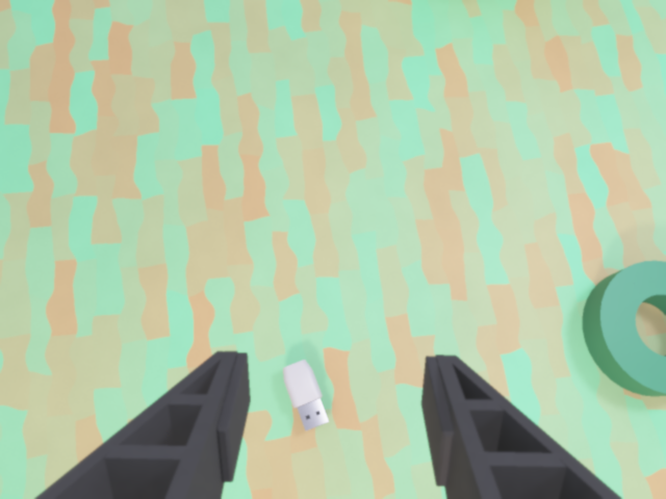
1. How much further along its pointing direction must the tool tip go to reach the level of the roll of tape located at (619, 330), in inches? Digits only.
5.8
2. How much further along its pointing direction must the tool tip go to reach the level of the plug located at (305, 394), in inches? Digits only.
4.8
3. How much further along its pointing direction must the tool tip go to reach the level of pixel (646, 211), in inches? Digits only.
8.4
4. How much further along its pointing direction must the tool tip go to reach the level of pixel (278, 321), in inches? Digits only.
6.1
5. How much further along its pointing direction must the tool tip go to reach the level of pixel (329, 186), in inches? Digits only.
8.2
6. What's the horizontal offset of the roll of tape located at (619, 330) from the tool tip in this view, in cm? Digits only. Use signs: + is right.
14.1
